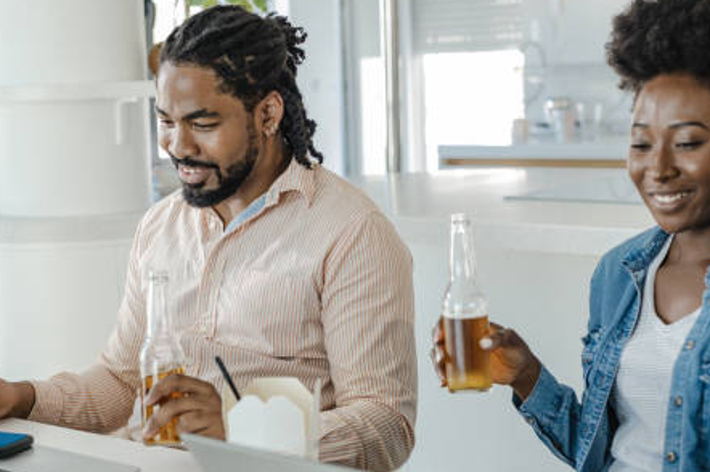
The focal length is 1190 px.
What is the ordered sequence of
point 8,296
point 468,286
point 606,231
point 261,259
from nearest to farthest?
point 468,286 → point 261,259 → point 606,231 → point 8,296

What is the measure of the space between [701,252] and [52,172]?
182 centimetres

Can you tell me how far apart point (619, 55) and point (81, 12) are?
1683mm

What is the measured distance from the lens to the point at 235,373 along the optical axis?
75.9 inches

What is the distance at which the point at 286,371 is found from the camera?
191cm

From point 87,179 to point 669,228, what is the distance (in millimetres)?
1770

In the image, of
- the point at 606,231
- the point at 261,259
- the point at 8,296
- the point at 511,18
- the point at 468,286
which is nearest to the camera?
the point at 468,286

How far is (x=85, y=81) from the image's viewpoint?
9.65ft

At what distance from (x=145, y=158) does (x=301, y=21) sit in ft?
13.7

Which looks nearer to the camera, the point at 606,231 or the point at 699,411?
the point at 699,411

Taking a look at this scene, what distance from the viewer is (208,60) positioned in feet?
6.34

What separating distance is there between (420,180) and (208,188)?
160 cm

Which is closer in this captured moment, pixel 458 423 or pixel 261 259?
pixel 261 259

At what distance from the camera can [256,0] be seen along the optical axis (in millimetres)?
3948

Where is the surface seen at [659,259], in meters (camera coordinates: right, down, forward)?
(0.43, 0.03, 1.68)

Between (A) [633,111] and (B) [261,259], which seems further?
(B) [261,259]

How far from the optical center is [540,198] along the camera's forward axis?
2843 millimetres

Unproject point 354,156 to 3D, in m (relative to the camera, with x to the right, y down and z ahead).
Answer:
(-0.01, -0.48, 7.22)

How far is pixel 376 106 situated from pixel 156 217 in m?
5.07

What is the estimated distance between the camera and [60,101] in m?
2.92

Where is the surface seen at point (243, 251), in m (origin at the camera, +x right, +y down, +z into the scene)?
(-0.19, 0.03, 1.97)

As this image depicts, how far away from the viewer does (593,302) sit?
5.72ft

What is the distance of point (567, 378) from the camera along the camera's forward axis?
259 cm
